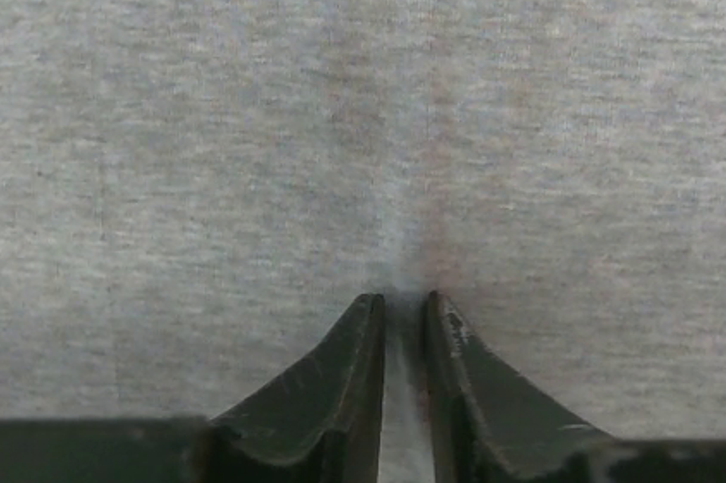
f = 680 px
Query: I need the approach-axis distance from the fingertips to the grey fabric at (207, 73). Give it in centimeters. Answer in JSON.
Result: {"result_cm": 3.7}
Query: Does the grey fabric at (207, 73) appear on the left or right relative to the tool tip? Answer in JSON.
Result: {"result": "left"}
